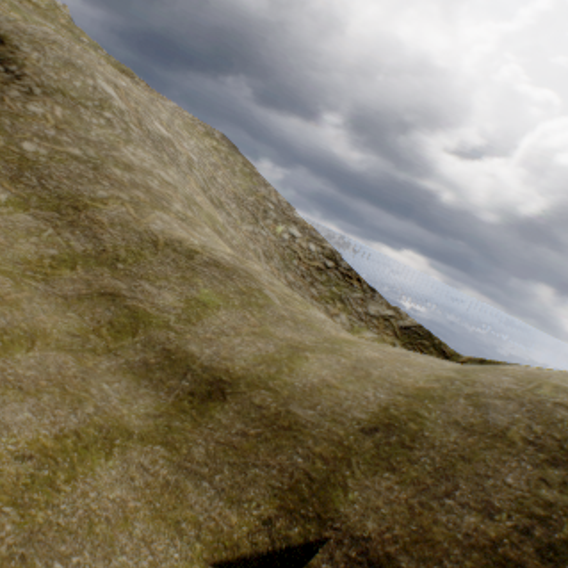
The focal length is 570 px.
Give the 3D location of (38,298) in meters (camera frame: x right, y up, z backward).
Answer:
(-6.09, -0.35, -13.41)

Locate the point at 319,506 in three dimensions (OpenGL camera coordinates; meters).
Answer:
(0.52, -3.88, -10.83)

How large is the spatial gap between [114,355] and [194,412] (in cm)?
253

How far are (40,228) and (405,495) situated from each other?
1183cm

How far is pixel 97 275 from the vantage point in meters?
15.4

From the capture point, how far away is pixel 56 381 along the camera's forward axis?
434 inches

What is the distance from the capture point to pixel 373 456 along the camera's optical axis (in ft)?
39.8

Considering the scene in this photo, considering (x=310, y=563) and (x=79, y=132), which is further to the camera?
(x=79, y=132)

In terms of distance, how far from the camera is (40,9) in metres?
53.2

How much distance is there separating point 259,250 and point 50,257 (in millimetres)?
21294

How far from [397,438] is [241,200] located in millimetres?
28695

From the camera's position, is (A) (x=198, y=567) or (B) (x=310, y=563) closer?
(A) (x=198, y=567)

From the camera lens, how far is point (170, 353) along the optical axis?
13754 millimetres

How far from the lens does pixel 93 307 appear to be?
563 inches

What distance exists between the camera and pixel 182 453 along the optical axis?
426 inches

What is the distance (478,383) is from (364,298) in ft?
83.7

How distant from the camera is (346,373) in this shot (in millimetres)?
14660

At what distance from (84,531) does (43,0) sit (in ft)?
211

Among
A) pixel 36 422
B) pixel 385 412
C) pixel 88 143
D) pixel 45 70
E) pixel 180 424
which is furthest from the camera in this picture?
pixel 45 70

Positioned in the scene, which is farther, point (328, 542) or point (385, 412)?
point (385, 412)

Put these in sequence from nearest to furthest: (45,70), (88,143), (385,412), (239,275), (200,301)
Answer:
1. (385,412)
2. (200,301)
3. (239,275)
4. (88,143)
5. (45,70)

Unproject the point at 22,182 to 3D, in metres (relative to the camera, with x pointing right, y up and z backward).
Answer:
(-8.73, 3.37, -17.61)

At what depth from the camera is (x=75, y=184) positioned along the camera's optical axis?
19.2 meters
